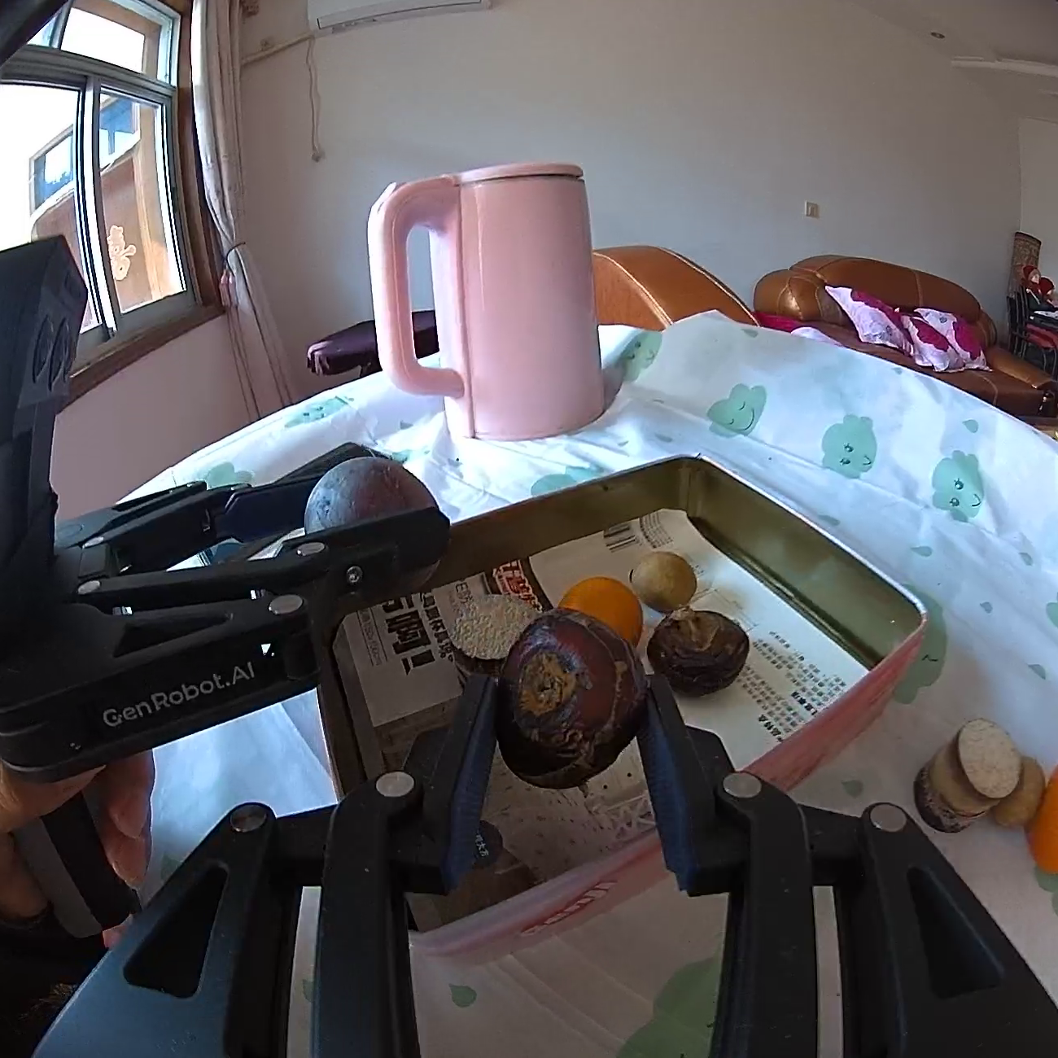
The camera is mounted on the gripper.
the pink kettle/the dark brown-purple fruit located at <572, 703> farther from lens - the pink kettle
